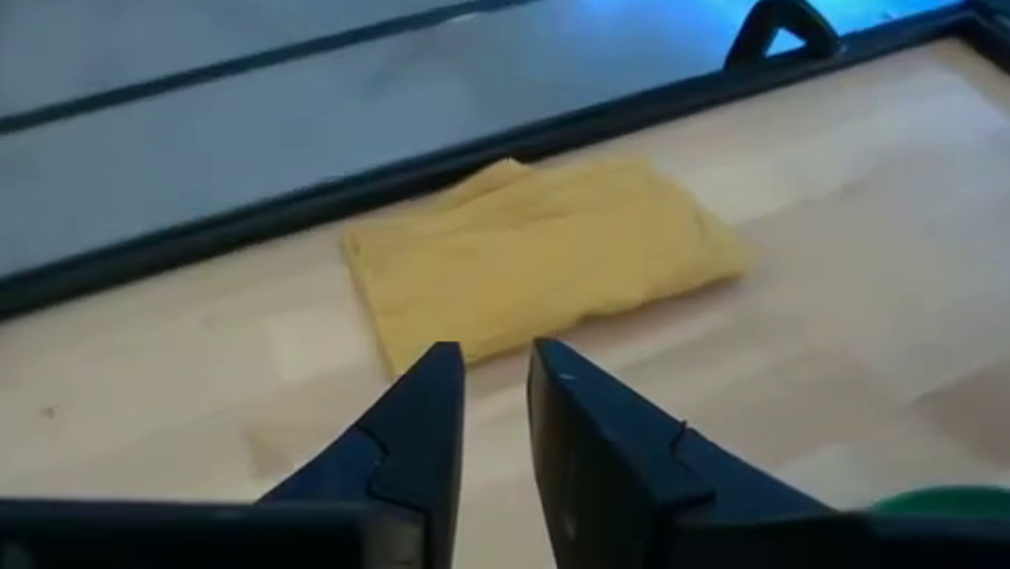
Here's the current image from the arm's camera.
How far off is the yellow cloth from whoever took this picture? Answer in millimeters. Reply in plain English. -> Maybe 414 mm.
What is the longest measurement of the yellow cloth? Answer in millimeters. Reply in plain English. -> Probably 222 mm.
